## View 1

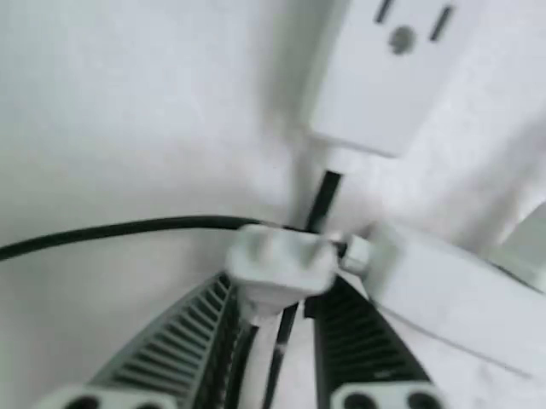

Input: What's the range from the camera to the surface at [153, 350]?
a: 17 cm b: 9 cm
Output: b
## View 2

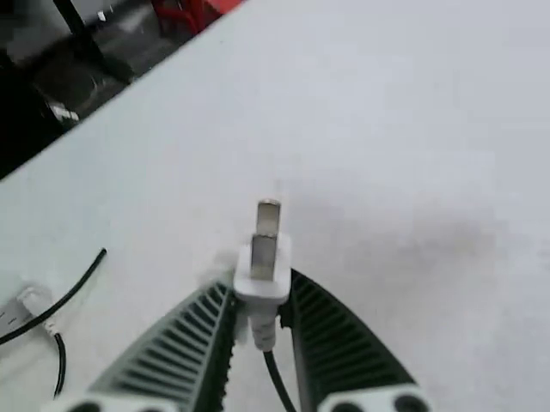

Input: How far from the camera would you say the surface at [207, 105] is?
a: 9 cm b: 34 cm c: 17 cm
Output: b
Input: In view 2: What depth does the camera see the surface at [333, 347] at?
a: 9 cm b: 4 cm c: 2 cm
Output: a
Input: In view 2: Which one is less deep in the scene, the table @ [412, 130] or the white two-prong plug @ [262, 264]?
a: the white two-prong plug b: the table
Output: a
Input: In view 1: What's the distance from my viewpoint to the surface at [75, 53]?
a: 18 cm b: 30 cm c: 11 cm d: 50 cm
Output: c
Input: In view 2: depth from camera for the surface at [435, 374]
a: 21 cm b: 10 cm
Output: a
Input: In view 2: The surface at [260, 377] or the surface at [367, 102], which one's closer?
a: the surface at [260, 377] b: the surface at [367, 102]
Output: a
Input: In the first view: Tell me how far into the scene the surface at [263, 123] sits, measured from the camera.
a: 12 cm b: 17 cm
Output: a
